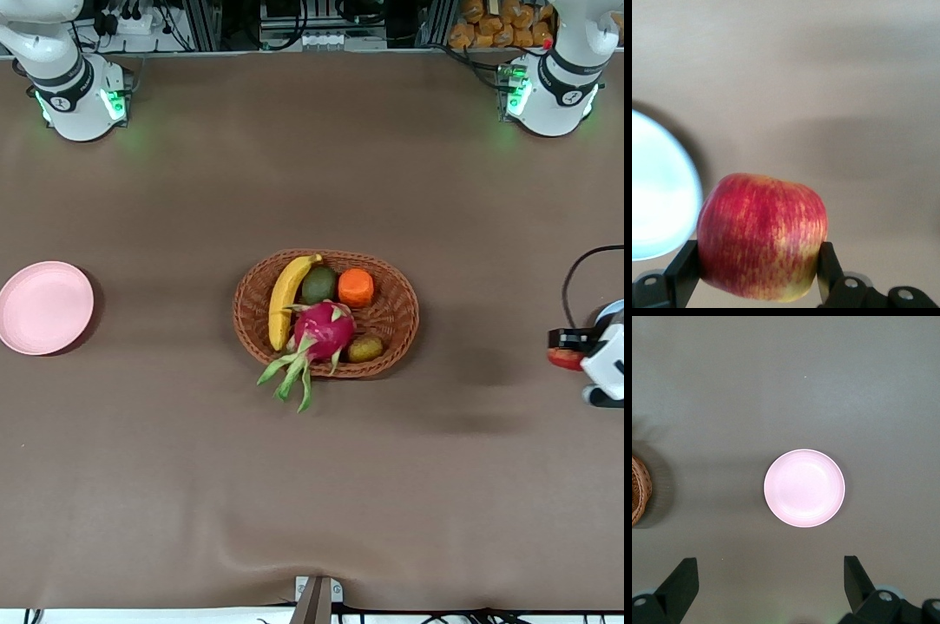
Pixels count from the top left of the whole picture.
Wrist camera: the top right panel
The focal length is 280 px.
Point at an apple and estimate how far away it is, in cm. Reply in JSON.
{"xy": [762, 236], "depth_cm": 12.4}
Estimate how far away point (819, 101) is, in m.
0.289
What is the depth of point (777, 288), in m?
0.125
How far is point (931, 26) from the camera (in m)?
0.260
